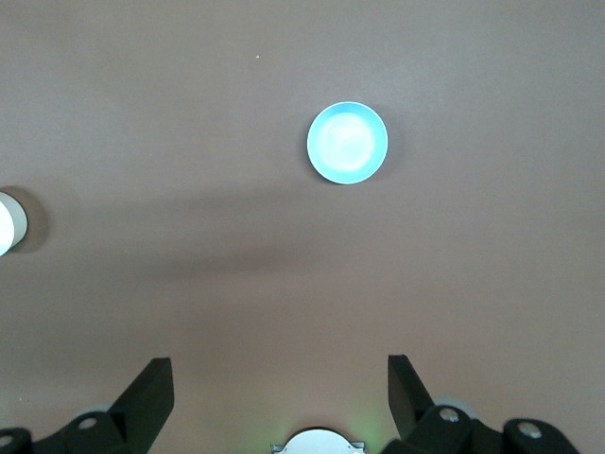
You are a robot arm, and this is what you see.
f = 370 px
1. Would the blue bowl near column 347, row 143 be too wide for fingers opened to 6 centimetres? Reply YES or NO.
YES.
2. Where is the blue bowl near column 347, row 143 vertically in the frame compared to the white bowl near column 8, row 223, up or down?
Up.
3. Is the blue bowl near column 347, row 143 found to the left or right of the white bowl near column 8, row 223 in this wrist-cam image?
Right.
